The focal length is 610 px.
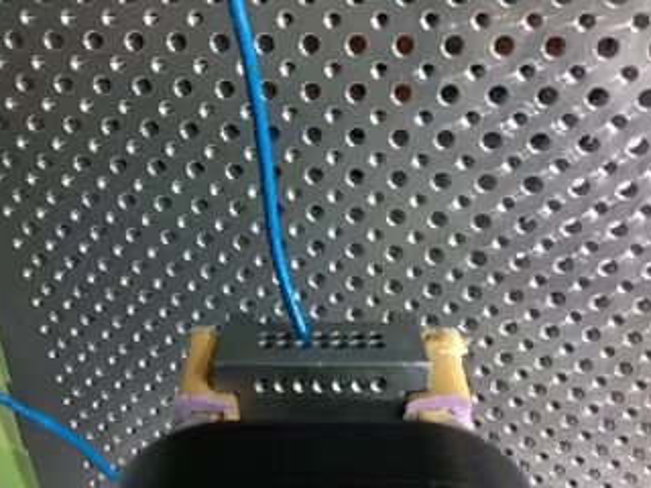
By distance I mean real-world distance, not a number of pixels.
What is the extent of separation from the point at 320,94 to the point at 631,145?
0.135 metres

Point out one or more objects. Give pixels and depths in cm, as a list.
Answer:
- connector (314, 352): 10.9 cm

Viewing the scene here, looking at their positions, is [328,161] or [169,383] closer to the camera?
[328,161]

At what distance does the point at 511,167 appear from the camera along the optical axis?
0.278 m

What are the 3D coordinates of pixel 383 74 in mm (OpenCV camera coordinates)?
(25, -73, 268)

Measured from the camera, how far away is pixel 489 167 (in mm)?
278

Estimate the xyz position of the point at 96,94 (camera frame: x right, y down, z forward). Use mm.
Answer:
(-108, -70, 289)

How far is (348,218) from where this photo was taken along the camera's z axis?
0.305 m

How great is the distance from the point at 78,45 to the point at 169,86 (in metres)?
0.042

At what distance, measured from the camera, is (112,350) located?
14.67 inches

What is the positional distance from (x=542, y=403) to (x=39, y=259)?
0.294m

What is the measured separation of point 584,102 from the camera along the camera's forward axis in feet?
0.829

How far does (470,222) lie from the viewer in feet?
0.964

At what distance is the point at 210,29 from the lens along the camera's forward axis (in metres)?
0.258

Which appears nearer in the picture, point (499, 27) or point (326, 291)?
point (499, 27)

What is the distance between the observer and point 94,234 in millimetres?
334

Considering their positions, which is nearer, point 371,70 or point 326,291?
point 371,70

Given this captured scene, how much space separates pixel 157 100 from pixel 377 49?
105 mm
